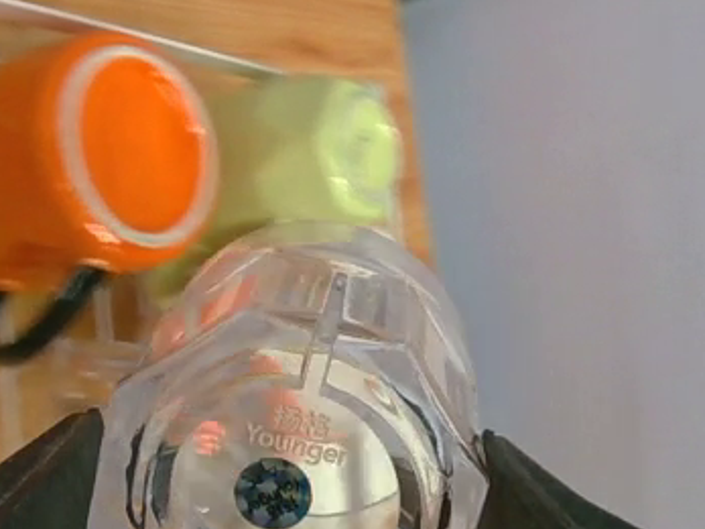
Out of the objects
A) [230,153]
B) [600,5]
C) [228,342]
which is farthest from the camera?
[600,5]

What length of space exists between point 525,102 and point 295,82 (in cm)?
43.1

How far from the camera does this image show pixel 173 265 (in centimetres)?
36.3

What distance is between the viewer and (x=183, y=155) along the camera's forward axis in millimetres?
295

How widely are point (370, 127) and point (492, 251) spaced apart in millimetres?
438

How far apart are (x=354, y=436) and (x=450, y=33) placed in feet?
2.265

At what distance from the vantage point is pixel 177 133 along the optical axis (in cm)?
29.3

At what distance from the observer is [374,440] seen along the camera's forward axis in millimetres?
120

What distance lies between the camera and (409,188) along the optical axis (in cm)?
71.0

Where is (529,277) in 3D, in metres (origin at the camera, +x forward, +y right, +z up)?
(0.755, 0.163, -0.014)

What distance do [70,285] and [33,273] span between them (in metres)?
0.030

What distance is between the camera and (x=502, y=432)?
79.1 centimetres

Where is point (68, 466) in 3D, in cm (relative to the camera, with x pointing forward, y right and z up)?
(11.2, -4.2, -3.0)

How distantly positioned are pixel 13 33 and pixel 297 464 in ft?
1.121

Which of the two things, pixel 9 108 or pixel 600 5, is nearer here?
pixel 9 108

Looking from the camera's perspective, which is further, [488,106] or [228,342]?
[488,106]

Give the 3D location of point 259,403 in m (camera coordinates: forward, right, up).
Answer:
(0.120, -0.014, -0.021)

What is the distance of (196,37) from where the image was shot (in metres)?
0.498

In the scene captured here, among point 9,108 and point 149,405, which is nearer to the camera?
point 149,405

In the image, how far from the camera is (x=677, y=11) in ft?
2.177

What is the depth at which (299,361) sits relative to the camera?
12.0 cm

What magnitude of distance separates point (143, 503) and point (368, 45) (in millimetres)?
591

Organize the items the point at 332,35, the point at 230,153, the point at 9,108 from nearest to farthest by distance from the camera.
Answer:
the point at 9,108, the point at 230,153, the point at 332,35
